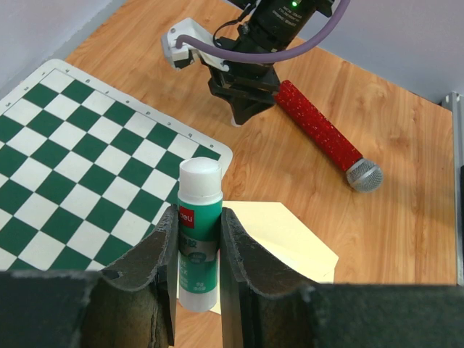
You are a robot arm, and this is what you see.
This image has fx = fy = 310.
Q1. 30 mm of clearance, enough for the white cap near <201, 168>? (Y/N)
A1. Y

Q2. Can you tell how far the white cap near <201, 168> is from the camera? No need to be exact.
A2. 124 mm

Q3. Estimate depth: the glue stick near <199, 195>. No need to be exact.
A3. 126 mm

